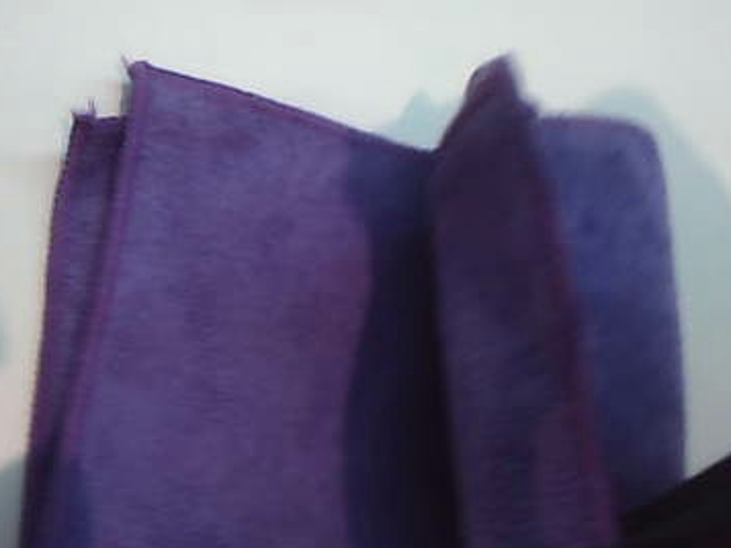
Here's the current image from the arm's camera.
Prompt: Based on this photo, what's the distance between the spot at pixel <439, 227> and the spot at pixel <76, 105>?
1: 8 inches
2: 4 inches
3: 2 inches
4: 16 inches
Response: 2: 4 inches

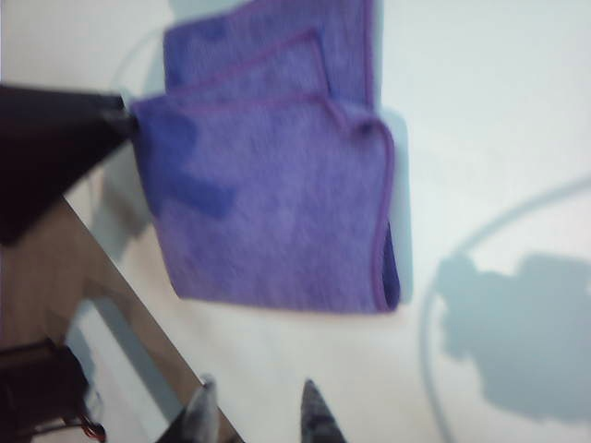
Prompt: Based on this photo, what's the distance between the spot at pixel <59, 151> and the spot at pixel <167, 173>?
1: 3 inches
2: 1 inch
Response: 1: 3 inches

